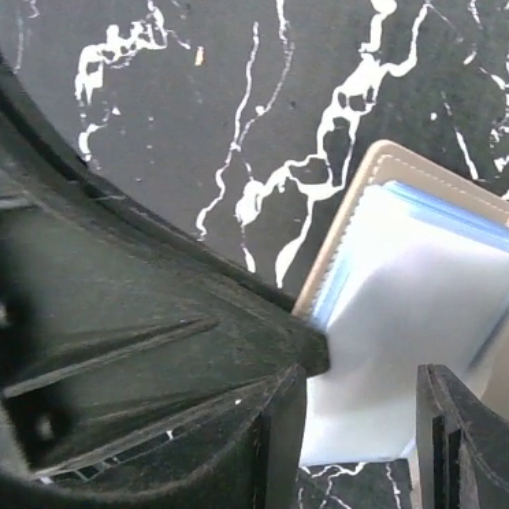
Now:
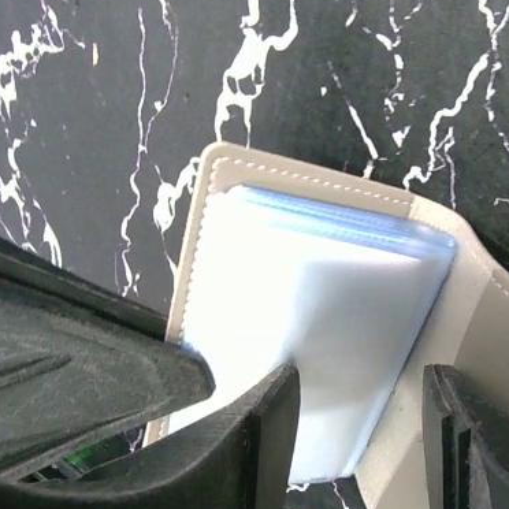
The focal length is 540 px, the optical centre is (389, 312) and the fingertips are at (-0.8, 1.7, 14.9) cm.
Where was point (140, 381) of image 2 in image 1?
[273, 349]
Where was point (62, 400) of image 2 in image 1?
[204, 361]
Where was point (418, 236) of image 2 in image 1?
out of view
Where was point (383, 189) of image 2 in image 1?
[495, 199]
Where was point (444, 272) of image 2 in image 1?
out of view
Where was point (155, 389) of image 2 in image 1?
[284, 358]
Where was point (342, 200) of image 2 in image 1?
[463, 204]
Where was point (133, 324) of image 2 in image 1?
[269, 297]
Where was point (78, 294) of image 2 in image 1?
[222, 266]
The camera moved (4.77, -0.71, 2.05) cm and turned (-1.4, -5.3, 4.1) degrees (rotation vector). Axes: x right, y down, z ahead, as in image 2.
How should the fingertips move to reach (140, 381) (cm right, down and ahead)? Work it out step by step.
In image 1: (273, 349)
Lens distortion: small
With the camera's turn undone = (273, 349) rotated by (1.4, 5.3, -4.1) degrees = (327, 342)
Parallax in x = 327 - 140 = 187 px
Pixels from centre = 327 - 389 = -62 px
Depth = (focal length * move right - pixels from centre * move ahead) / parallax = (540 * 4.77 - (-62) * 2.05) / 187 = (2575.8 - (-127.1)) / 187 = 2702.9 / 187 = 14.5 cm
Right of the camera = (x - centre x) * depth / focal length = (140 - 389) * 14.5 / 540 = -6.7 cm
Down from the camera = (y - centre y) * depth / focal length = (381 - 312) * 14.5 / 540 = 1.9 cm
Offset = (right, down, depth) - fingertips = (-6.7, 1.9, 14.5) - (-0.8, 1.7, 14.9) = (-5.9, 0.2, -0.4) cm
Between the fingers? no
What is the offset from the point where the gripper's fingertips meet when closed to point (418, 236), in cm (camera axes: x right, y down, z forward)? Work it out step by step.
In image 1: out of view, so can't triangulate
Depth: about 14.2 cm
Right of the camera = (x - centre x) * depth / focal length = (418 - 389) * 14.2 / 540 = 0.8 cm
Down from the camera = (y - centre y) * depth / focal length = (236 - 312) * 14.2 / 540 = -2.0 cm
Offset = (right, down, depth) - fingertips = (0.8, -2.0, 14.2) - (-0.8, 1.7, 14.9) = (1.6, -3.7, -0.7) cm
Between the fingers? no
